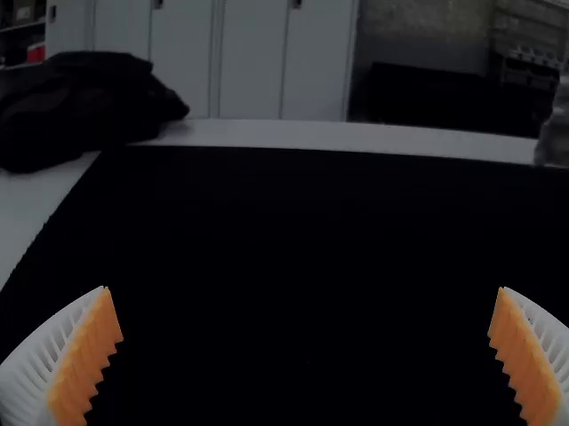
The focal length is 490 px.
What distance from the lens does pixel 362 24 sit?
11.584 ft

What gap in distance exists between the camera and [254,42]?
3.146 metres

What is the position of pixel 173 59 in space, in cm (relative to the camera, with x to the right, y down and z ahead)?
(-94.6, -113.0, 311.3)

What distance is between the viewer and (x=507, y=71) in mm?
3608

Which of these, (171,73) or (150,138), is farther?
(171,73)

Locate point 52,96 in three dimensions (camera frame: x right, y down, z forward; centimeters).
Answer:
(-44.7, -21.8, 71.0)

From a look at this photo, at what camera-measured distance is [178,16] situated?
297.3 cm

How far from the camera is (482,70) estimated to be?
3.761m

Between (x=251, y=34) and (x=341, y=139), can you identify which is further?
(x=251, y=34)

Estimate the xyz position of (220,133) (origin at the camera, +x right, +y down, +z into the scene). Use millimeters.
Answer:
(-180, -178, 964)

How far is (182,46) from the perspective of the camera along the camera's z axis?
3083 mm

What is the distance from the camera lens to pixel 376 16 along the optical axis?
350.6cm

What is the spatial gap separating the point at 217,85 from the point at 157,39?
1.842 ft

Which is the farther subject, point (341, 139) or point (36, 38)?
point (36, 38)

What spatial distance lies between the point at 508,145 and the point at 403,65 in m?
2.829

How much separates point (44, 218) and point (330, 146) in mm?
548

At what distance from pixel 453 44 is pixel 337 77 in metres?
1.132

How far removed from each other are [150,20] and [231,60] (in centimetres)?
66.5

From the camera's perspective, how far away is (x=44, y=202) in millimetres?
630

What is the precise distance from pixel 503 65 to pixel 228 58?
2207 millimetres

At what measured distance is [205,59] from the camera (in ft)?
10.345
